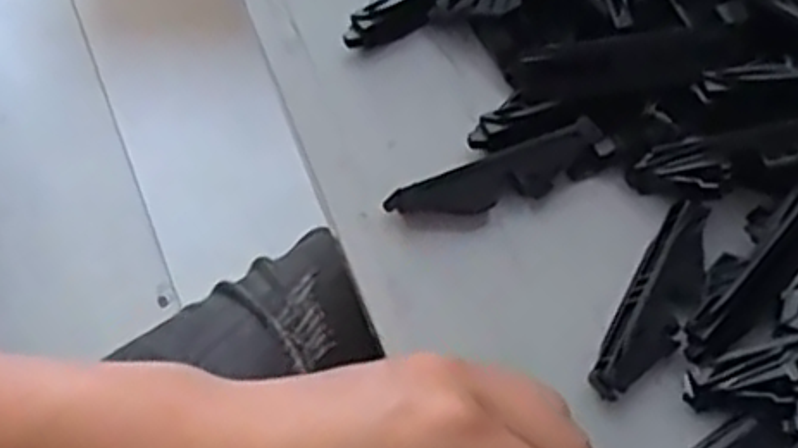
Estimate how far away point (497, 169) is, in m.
0.35
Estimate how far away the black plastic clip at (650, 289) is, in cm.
34.0
